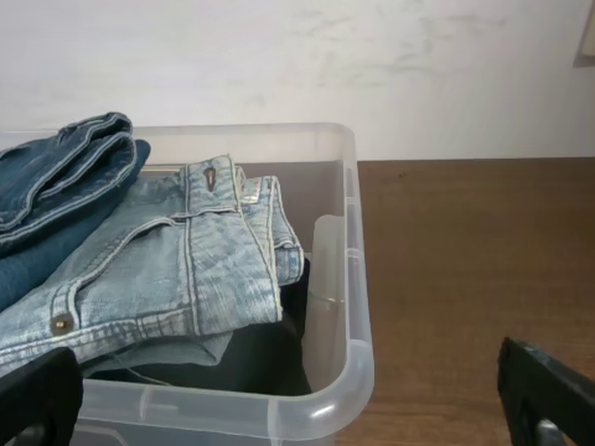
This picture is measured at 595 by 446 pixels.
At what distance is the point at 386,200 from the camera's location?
519mm

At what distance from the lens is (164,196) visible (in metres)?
0.287

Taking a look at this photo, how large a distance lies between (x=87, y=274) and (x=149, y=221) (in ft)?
0.203

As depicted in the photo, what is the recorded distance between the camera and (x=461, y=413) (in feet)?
0.880

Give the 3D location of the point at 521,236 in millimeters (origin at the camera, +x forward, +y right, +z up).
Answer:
(444, 238, -14)

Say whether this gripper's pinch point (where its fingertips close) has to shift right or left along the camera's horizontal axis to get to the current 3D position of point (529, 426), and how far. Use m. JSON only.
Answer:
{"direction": "right", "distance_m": 0.052}

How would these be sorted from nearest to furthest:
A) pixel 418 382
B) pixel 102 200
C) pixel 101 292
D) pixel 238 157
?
1. pixel 101 292
2. pixel 102 200
3. pixel 418 382
4. pixel 238 157

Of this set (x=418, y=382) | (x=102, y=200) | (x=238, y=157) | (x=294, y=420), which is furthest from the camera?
(x=238, y=157)

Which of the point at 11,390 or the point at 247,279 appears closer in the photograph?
the point at 11,390

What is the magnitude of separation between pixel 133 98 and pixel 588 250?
1.989ft

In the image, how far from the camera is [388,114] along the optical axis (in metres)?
0.592

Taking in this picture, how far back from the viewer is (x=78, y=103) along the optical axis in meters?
0.596

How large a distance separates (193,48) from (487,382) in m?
0.570

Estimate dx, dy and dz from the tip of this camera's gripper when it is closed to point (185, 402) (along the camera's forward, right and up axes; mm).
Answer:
(30, -29, -22)

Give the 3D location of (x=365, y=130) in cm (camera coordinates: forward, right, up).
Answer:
(60.6, 9.9, 13.7)

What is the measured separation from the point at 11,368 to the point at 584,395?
0.611ft

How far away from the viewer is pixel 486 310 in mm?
349

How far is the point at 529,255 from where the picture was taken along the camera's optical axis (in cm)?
41.4

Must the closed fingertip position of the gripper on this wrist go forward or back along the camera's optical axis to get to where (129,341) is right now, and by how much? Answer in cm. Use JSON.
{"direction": "forward", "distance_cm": 7.0}

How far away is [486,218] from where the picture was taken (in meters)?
0.474

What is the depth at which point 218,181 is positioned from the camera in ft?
0.994

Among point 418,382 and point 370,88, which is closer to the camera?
point 418,382

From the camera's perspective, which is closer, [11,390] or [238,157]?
[11,390]

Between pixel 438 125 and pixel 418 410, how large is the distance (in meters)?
0.441

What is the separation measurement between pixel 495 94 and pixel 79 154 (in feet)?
1.771

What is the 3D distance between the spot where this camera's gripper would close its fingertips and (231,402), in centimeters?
3.9

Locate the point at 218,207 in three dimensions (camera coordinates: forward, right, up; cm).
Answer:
(27.0, -5.4, 1.0)
